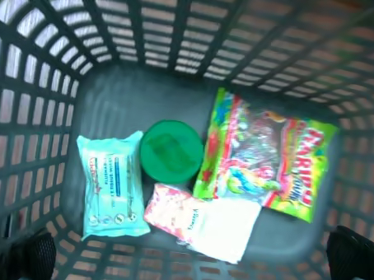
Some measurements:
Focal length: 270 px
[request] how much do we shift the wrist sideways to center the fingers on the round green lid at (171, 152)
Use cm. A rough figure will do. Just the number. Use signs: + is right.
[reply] -2
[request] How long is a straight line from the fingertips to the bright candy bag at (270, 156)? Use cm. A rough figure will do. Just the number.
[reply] 26
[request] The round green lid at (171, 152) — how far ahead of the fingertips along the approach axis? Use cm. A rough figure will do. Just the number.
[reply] 18
